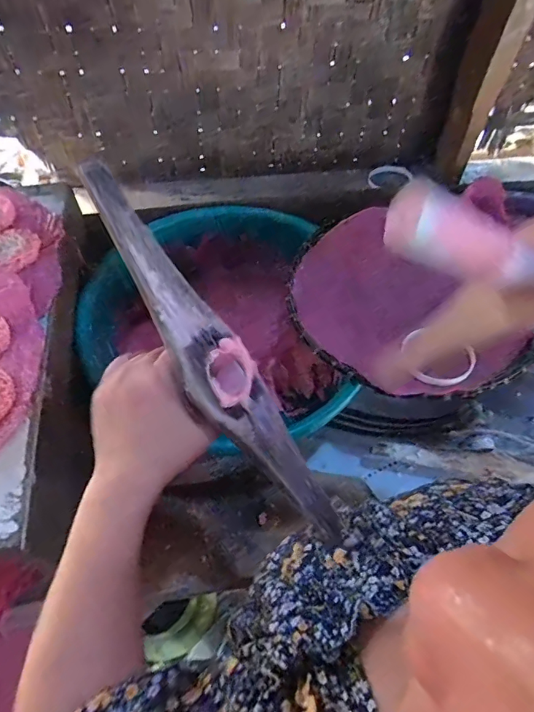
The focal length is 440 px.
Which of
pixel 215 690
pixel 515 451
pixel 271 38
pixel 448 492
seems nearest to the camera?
pixel 215 690

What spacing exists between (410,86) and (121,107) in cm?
53.5

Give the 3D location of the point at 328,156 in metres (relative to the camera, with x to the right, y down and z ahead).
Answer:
(0.128, -0.415, 0.909)

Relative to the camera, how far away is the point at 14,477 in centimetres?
41.7

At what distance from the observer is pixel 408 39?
29.22 inches

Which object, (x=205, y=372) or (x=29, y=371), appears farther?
(x=29, y=371)

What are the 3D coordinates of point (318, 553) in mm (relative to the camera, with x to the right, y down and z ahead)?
(38, 147, 331)

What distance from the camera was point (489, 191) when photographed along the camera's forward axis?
2.333 ft

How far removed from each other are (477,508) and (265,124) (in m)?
0.78

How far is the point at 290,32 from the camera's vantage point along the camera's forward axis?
2.330ft

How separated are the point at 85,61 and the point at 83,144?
0.15 meters

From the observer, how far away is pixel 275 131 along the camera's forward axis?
856 millimetres

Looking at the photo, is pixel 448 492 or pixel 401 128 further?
pixel 401 128

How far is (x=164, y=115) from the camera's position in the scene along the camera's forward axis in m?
0.80

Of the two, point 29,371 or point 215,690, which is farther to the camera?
point 29,371

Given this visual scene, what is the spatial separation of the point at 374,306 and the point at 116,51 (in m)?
0.58

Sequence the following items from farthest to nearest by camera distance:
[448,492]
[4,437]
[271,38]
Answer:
[271,38]
[4,437]
[448,492]

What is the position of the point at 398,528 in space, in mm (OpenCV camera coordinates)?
(100, 131, 338)

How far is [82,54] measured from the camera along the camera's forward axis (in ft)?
2.28

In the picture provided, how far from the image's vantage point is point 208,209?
78.3 centimetres

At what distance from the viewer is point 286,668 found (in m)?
0.23

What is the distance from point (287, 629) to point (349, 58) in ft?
2.80

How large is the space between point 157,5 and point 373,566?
0.79m
